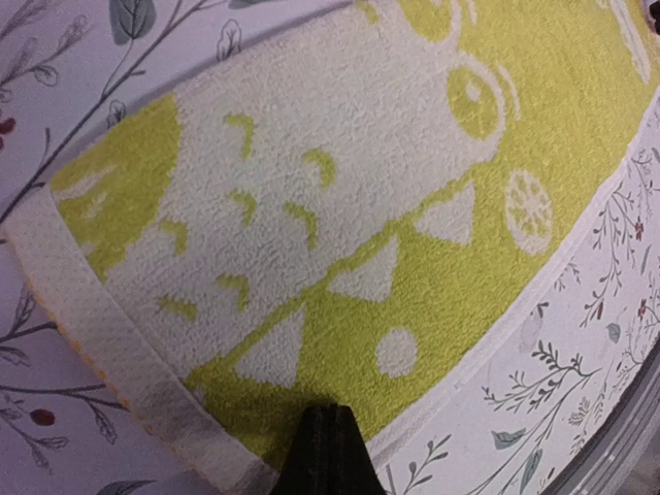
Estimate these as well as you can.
Q1. I'm wondering how far the surface at [322, 273] is from the surface at [273, 129].
A) 0.040 meters B) 0.019 meters C) 0.014 meters D) 0.028 meters
A1. A

Q2. How far does the surface at [512, 65] lie from the point of view of this shot?
A) 0.117 meters B) 0.076 meters
A2. A

Q3. Looking at this photo, what's the depth of the surface at [322, 273]?
A) 0.049 meters B) 0.321 meters C) 0.172 meters D) 0.092 meters
A3. D

Q4. Quick one: the surface at [140, 165] or the surface at [453, 231], which is farther out from the camera?
A) the surface at [453, 231] B) the surface at [140, 165]
A4. A

Q5. Work out how far the surface at [512, 65] is from the surface at [453, 231].
A) 0.036 meters B) 0.053 meters C) 0.078 meters
A5. C

Q6. Depth to the surface at [350, 174], please.
A) 0.062 meters B) 0.041 meters C) 0.093 meters D) 0.141 meters
A6. C

